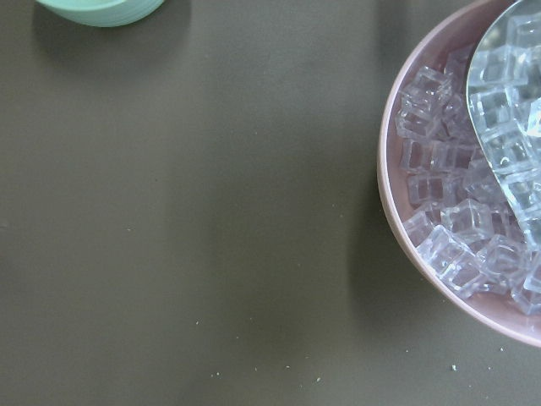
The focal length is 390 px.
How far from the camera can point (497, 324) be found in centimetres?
19.7

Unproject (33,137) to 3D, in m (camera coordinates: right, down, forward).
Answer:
(-0.195, -0.053, 0.320)

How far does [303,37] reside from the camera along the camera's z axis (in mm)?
326

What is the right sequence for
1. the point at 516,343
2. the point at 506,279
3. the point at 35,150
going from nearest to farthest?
the point at 506,279
the point at 516,343
the point at 35,150

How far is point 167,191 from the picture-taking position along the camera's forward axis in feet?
1.02

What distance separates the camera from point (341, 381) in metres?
0.29

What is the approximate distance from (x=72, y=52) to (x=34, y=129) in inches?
2.88

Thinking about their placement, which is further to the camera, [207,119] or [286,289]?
[207,119]

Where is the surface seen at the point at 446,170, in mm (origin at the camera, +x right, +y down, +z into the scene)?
(119, -21, 266)

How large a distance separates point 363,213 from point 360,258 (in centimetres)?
3.5

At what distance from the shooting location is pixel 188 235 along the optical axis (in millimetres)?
306

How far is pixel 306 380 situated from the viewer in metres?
0.29

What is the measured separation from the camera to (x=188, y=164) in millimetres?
314

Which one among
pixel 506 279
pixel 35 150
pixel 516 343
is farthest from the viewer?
pixel 35 150

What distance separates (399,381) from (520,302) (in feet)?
0.33

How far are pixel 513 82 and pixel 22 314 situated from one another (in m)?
0.37

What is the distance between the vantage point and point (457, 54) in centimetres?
25.3

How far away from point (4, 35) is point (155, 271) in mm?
245

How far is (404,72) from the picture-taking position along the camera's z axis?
0.21 metres

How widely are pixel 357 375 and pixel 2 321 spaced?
0.27m

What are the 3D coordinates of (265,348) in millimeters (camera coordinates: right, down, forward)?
(-4, 109, 292)
